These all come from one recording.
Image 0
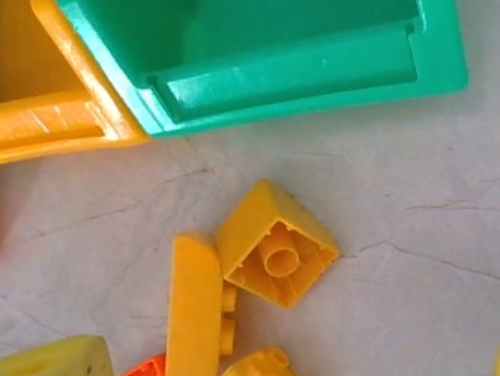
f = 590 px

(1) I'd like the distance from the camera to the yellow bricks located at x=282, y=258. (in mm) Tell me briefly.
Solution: 223 millimetres from the camera.
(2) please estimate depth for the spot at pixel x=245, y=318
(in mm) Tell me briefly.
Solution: Looks like 247 millimetres.
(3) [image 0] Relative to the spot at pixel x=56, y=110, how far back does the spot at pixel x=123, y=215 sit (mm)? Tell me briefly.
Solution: Approximately 40 millimetres.
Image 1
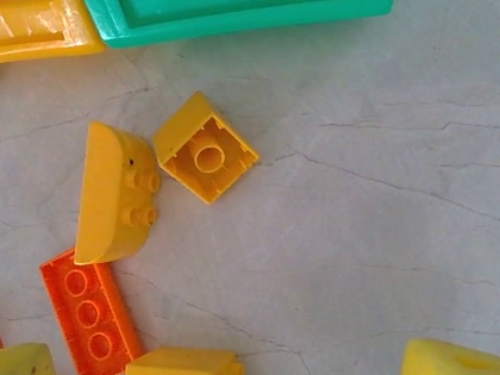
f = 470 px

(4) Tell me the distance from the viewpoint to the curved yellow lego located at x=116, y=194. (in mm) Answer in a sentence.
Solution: It's 195 millimetres away.
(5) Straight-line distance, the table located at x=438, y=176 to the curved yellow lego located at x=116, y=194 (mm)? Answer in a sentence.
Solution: The distance is about 133 millimetres.
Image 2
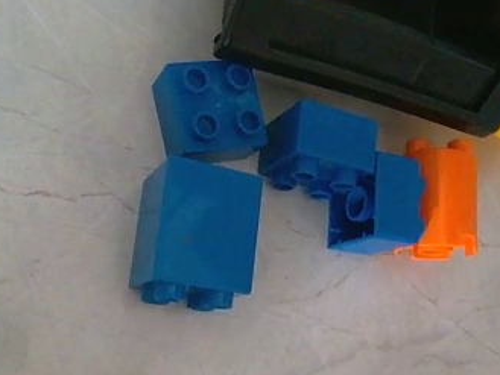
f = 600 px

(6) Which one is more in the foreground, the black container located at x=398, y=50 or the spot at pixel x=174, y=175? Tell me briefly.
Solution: the spot at pixel x=174, y=175
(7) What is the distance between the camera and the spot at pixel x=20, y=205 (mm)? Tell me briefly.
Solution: Approximately 190 millimetres.
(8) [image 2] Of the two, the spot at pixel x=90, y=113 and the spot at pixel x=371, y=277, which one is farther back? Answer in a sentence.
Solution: That's the spot at pixel x=371, y=277.
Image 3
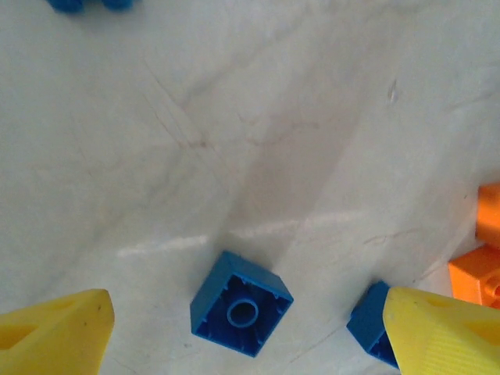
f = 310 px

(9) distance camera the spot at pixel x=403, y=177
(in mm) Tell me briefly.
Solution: 152 millimetres or so.
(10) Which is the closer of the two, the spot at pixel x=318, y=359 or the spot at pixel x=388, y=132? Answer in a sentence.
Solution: The spot at pixel x=388, y=132 is nearer.
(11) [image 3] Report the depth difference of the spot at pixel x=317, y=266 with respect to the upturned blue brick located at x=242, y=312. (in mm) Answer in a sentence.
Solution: The spot at pixel x=317, y=266 is farther by 21 millimetres.
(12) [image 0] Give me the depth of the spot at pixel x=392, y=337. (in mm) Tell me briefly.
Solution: Roughly 220 millimetres from the viewpoint.
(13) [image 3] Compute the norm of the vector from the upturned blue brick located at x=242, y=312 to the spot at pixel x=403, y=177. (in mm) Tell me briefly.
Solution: approx 102 millimetres
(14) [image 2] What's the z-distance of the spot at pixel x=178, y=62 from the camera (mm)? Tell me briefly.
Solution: Close to 204 millimetres.
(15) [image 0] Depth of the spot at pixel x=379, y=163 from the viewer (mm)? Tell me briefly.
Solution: Depth: 222 millimetres.
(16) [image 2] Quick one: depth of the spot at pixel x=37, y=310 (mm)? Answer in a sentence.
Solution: The camera is 184 millimetres from the spot at pixel x=37, y=310.
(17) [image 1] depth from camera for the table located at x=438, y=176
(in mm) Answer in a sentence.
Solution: The depth is 193 millimetres.
